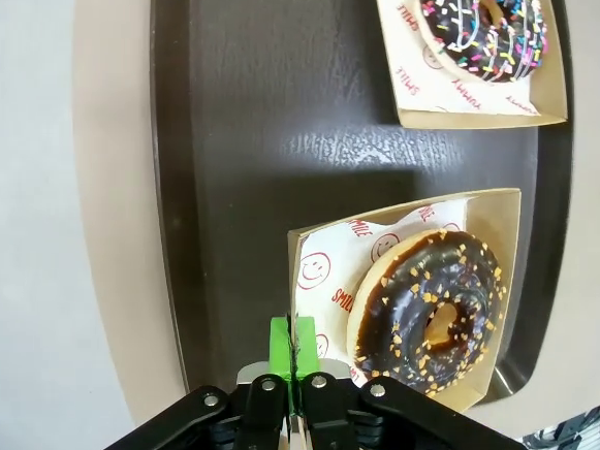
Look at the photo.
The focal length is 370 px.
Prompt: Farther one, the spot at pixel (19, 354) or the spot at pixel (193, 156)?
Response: The spot at pixel (19, 354).

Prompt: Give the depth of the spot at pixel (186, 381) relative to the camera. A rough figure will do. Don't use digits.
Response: Twenty-four centimetres.

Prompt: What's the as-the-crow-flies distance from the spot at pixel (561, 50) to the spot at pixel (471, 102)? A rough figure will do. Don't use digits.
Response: Nine centimetres.

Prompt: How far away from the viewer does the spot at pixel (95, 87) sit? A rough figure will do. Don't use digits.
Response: Twenty-two centimetres.

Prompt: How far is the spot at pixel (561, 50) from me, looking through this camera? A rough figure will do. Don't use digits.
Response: Twenty centimetres.

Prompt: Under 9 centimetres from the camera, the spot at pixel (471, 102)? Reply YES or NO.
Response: NO.

